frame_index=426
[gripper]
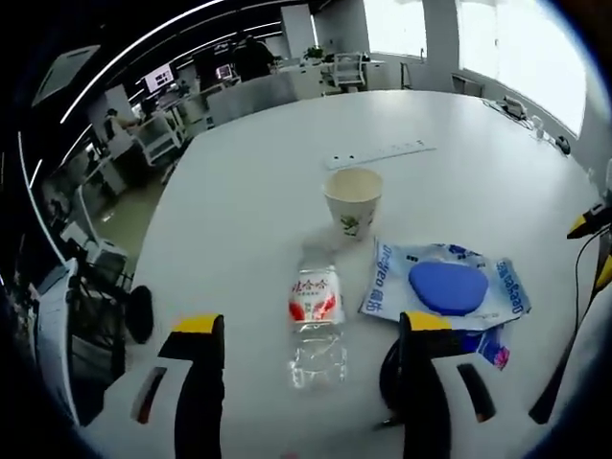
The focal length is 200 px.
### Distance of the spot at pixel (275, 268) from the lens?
26.6 cm

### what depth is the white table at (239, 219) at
34.0 cm

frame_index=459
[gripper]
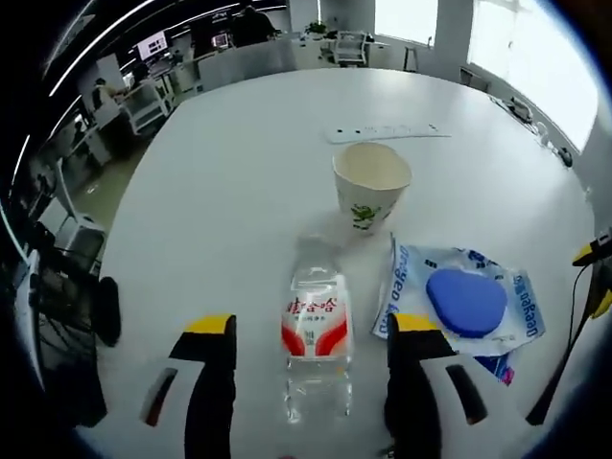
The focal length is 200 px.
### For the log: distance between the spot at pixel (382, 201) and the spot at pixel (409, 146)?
22.6 cm

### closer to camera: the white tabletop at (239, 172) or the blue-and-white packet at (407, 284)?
the blue-and-white packet

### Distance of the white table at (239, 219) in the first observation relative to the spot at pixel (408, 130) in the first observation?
48.9 cm

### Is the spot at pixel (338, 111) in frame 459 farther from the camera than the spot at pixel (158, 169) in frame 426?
no

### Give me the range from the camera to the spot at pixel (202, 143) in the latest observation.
35.7 cm

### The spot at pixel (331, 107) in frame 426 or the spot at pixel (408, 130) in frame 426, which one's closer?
the spot at pixel (408, 130) in frame 426

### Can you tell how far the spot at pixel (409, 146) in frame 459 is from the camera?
30.5 cm

